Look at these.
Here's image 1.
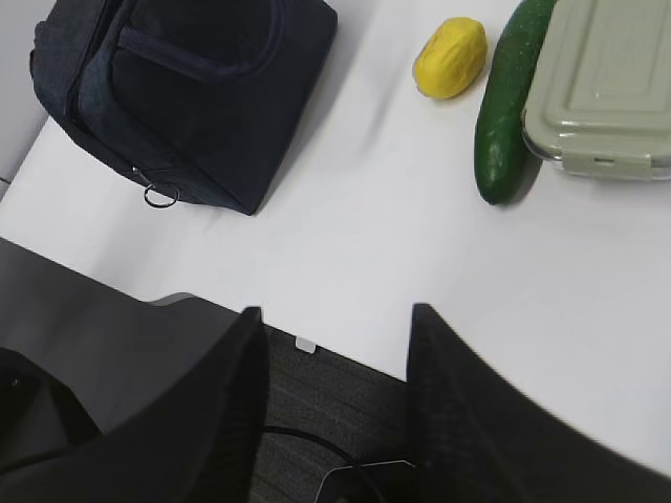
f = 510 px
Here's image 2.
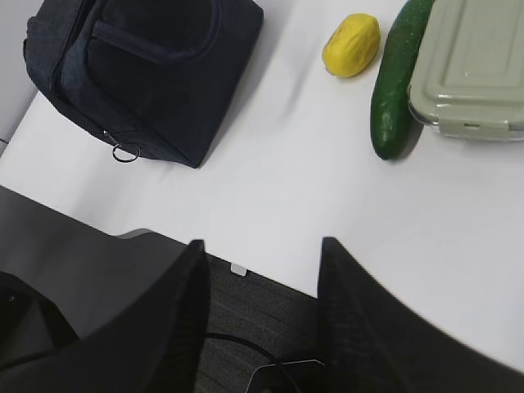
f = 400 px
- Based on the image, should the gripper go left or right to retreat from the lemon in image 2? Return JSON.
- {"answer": "left"}
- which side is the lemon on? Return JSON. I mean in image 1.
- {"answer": "right"}
